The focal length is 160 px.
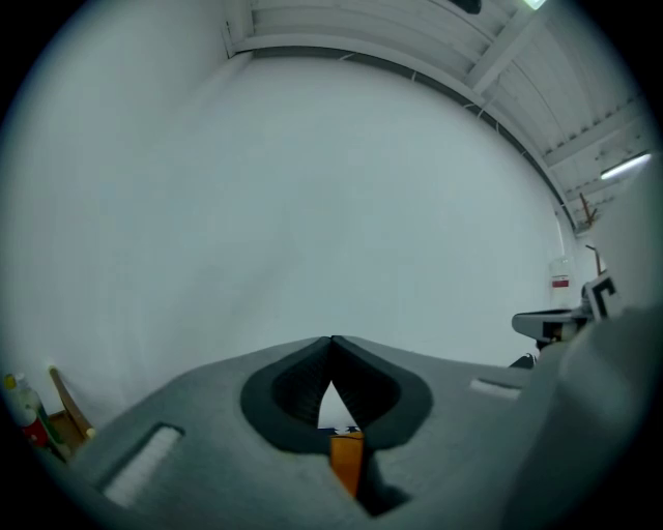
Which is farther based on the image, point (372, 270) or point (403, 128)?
point (403, 128)

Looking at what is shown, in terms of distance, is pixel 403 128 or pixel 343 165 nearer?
pixel 343 165

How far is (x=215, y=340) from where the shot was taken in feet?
1.197

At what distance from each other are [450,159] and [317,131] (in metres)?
0.646

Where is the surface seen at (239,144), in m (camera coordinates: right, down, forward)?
(-0.340, -0.444, 0.458)

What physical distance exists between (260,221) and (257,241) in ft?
0.208

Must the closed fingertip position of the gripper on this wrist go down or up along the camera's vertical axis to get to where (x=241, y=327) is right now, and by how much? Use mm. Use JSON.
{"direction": "down", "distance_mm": 130}

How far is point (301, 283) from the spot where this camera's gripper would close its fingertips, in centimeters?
32.0

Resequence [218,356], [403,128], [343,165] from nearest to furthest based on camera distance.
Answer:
[218,356] → [343,165] → [403,128]

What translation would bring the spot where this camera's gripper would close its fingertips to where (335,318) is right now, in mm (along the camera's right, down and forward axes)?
(6, 103, 305)

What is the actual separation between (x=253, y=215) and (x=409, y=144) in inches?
27.81

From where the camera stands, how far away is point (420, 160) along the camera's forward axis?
21.32 inches

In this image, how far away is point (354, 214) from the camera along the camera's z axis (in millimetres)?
465

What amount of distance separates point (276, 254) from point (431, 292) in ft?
1.650

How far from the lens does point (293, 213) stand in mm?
443

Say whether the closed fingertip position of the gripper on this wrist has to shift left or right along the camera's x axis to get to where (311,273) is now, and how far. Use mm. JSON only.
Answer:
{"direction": "left", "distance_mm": 60}

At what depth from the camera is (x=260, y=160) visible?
0.456 m

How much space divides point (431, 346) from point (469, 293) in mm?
262

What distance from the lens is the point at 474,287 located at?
48.9cm

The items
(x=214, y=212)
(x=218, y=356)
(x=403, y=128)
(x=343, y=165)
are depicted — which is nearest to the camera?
(x=218, y=356)

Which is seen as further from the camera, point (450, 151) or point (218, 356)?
point (450, 151)

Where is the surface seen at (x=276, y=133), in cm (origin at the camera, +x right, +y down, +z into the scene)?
(-20.7, -49.5, 48.1)

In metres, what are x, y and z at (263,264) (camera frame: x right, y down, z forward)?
(-0.184, 0.008, 0.413)

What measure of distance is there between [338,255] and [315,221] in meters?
0.121

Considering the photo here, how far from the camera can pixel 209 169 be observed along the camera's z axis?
1.416 ft

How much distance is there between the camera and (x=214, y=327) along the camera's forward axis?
37.0 cm

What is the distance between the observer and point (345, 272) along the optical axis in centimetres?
43.6
